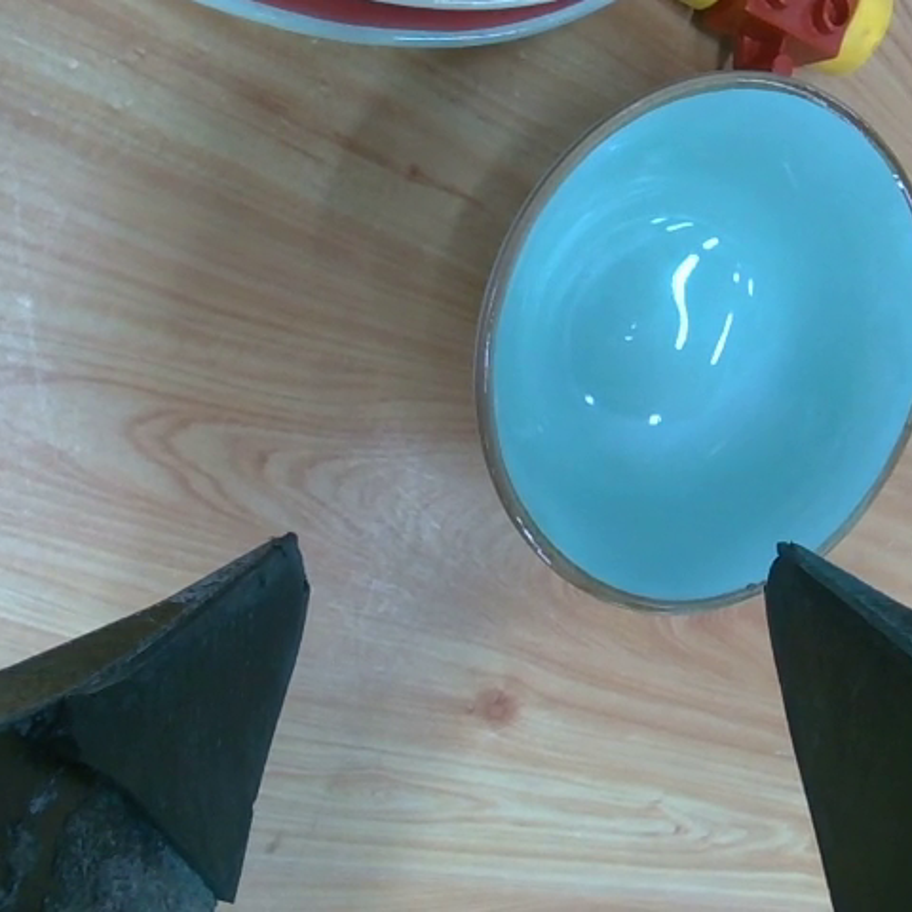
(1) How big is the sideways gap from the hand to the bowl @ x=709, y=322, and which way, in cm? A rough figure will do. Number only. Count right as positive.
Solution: +4
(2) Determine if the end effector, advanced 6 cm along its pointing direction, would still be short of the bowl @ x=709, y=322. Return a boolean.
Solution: true
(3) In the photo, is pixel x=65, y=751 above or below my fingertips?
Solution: below
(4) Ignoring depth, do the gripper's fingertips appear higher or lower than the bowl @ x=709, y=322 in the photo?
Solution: lower
